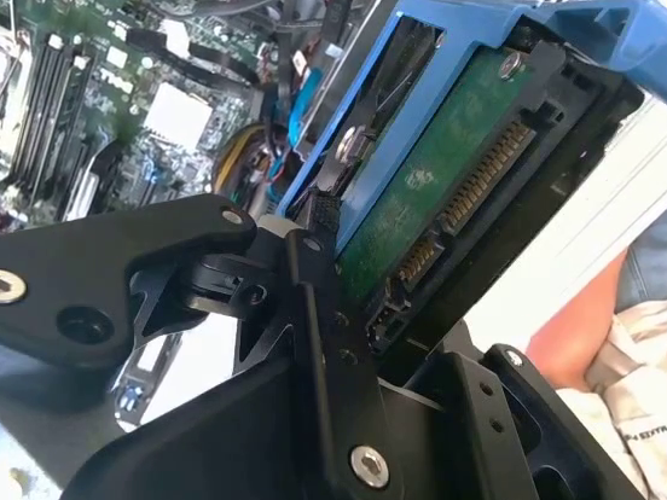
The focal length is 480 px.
At what distance from the camera does the spot at (x=289, y=135) appear in mm?
322 millimetres
At what distance from the camera does the spot at (x=45, y=420) appear in mm?
62 millimetres
At what distance from the camera does the spot at (x=637, y=300) appear in mm?
723 millimetres
At what distance from the camera does the spot at (x=510, y=40) appear in mm?
99 millimetres
At what distance from the camera does the spot at (x=144, y=406) appear in mm?
430 millimetres
At what distance from the camera does the spot at (x=285, y=422) appear in mm?
73 millimetres
please estimate depth for the spot at (x=411, y=268)
Report lengths in mm.
105 millimetres
